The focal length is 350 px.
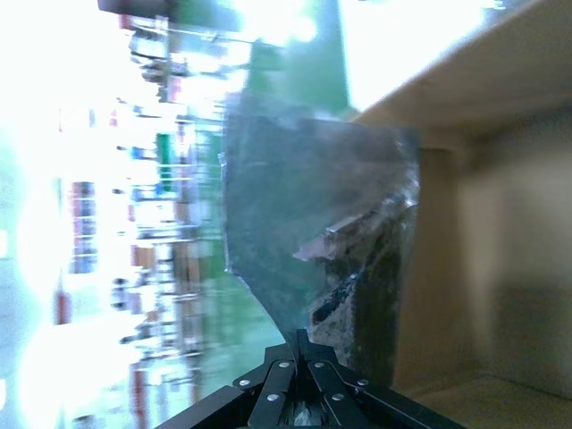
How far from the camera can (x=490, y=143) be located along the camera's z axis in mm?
326

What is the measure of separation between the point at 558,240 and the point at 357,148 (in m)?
0.20

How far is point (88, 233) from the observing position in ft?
20.50

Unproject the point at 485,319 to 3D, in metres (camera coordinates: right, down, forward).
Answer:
(0.197, 0.104, 0.338)

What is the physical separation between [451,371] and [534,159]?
21.1 cm

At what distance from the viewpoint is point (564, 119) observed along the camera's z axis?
26.9cm

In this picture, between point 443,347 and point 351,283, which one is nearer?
point 351,283

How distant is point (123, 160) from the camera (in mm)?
6164

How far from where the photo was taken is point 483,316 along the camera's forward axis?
13.42 inches

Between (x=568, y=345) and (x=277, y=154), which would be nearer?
(x=277, y=154)

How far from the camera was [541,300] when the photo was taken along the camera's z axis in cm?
29.1

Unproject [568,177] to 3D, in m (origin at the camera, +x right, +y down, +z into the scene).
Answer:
(0.221, -0.027, 0.269)

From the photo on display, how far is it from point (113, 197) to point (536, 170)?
6804mm

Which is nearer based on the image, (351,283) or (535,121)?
(351,283)

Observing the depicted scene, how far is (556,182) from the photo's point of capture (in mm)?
277

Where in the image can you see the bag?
(313,224)

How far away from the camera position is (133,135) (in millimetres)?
6095

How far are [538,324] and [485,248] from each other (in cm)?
7.7
